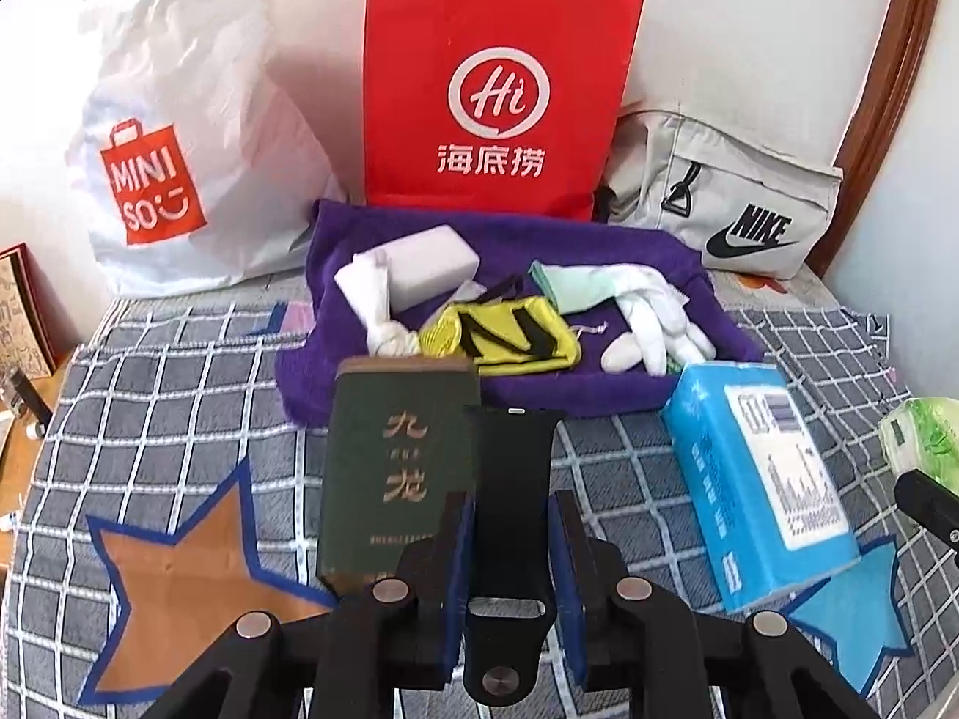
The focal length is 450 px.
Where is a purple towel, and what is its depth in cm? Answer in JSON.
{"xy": [590, 248], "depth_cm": 43.0}
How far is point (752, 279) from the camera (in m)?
0.495
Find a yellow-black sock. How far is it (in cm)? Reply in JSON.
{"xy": [509, 339], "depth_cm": 31.8}
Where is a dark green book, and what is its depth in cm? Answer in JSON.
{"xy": [396, 467], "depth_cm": 19.7}
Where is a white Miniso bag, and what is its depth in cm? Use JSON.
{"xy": [179, 130], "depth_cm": 20.0}
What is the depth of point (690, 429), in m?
0.279
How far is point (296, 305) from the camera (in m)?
0.338
